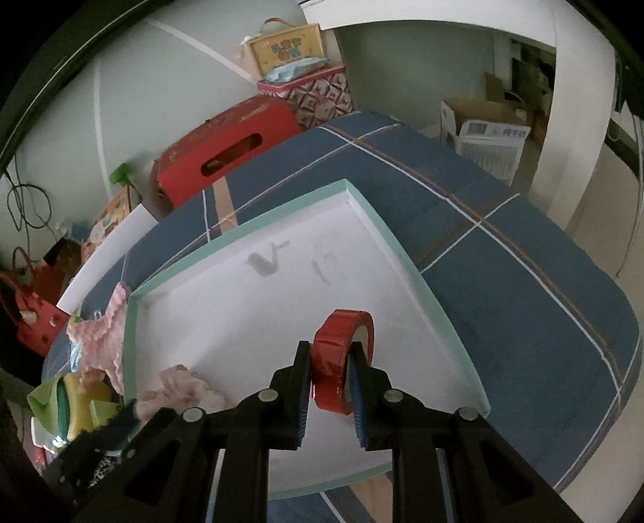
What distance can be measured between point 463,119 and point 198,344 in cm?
60.5

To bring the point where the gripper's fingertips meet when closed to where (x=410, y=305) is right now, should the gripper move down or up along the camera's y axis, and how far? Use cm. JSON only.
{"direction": "up", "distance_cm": 2.0}

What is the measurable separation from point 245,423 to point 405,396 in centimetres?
5.4

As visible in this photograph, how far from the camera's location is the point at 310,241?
9.33 inches

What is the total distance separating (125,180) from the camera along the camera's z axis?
19.69 inches

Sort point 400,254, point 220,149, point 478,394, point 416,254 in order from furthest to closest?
point 220,149 → point 416,254 → point 400,254 → point 478,394

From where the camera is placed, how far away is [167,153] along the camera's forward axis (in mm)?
490

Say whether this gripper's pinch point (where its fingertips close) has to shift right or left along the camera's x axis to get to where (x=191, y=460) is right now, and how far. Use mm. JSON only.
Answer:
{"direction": "left", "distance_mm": 37}

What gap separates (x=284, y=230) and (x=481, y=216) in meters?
0.20

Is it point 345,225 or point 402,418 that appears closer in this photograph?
point 402,418

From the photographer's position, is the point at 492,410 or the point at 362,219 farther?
the point at 362,219

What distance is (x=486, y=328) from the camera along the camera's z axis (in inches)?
6.01

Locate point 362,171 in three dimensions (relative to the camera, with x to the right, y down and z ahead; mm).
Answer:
(43, -135, 274)

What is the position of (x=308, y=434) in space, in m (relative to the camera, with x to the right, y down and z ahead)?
(-0.012, 0.106, 0.152)

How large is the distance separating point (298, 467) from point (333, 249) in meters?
0.18

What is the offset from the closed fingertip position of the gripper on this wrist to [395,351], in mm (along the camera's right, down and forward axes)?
(48, 11, 38)

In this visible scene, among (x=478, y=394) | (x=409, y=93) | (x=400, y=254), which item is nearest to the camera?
(x=478, y=394)

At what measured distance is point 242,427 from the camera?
0.06 metres

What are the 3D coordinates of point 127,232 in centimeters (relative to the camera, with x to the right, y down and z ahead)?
(-41.3, -10.8, 38.6)

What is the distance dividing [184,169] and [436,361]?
1.798ft

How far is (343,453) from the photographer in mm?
140

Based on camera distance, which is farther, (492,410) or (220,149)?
(220,149)

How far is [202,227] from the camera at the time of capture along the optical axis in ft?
1.03

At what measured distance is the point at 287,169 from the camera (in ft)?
1.06

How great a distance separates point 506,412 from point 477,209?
7.24 inches

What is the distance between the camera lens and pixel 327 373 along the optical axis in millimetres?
108

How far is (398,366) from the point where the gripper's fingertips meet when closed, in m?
0.06
